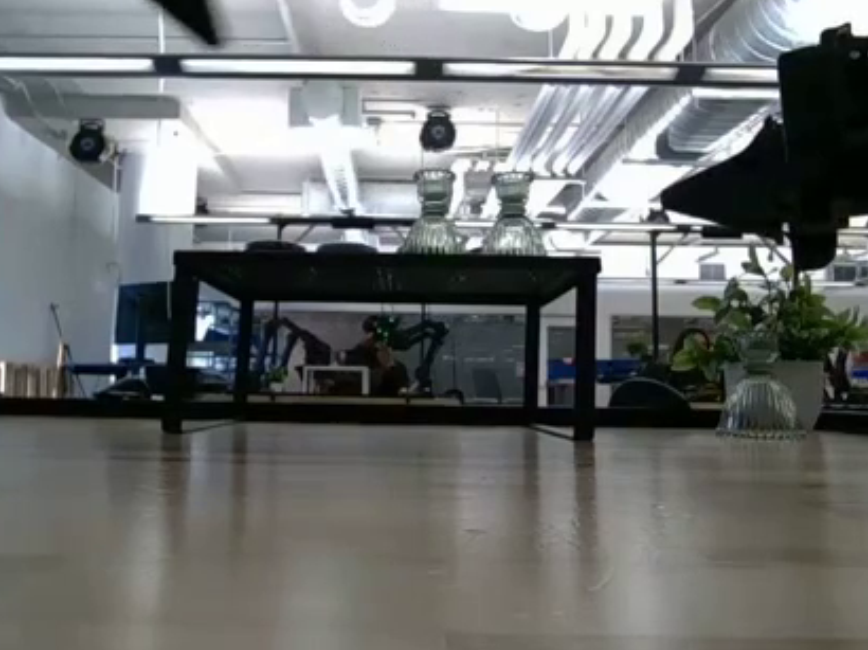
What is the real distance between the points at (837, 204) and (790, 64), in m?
0.093
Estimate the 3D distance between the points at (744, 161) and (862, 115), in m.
0.064
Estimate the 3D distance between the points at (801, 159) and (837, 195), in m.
0.064
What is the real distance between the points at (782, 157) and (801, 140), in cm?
6.3
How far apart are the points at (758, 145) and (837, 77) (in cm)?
7.8
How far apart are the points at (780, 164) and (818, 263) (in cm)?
11.6
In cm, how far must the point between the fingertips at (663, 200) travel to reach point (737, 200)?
5.2
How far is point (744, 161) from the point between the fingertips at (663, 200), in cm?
5.4
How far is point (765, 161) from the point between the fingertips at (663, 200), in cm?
6.5
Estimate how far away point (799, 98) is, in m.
0.350
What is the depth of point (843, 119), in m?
0.341
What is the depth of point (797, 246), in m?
0.498
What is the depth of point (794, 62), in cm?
35.5
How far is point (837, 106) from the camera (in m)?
0.342
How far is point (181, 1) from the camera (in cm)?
34.8
